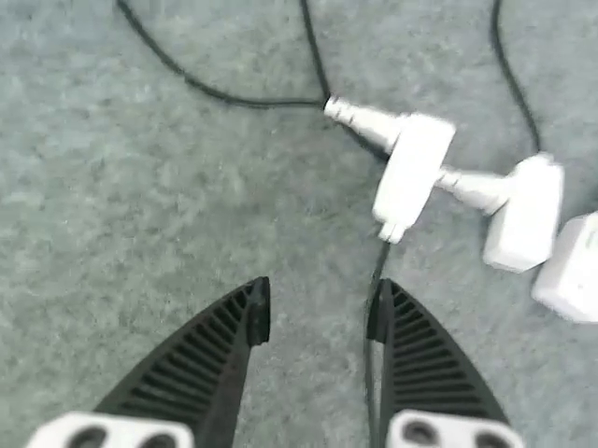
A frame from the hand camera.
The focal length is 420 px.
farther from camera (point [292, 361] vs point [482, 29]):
Point [482, 29].
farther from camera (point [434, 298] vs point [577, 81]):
Point [577, 81].
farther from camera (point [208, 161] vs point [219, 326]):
Point [208, 161].
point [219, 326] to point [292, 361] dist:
9 centimeters.
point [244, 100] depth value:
21 centimeters.
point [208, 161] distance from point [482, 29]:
17 centimeters.
